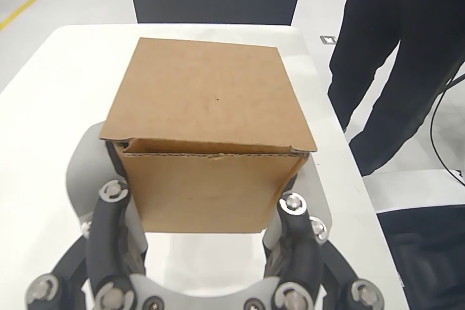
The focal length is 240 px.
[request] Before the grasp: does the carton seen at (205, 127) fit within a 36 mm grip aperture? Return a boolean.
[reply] False
